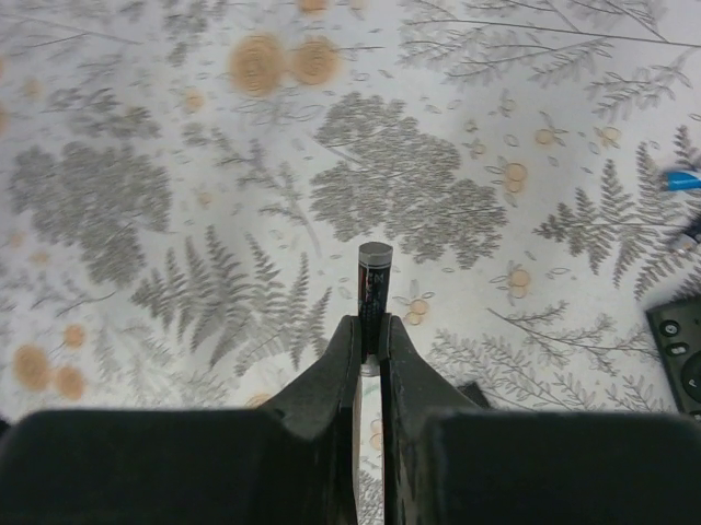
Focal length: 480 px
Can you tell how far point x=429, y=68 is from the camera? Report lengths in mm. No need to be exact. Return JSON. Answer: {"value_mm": 275}
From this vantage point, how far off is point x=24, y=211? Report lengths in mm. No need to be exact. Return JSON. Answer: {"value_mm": 386}
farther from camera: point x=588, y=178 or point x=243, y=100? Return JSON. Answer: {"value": "point x=243, y=100"}
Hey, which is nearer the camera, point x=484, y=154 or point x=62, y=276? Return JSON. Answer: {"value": "point x=484, y=154"}
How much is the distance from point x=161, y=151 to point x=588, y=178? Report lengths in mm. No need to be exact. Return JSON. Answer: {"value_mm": 278}
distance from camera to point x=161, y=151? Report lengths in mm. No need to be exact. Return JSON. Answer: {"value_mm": 339}
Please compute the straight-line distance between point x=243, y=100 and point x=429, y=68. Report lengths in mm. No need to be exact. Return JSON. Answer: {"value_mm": 123}
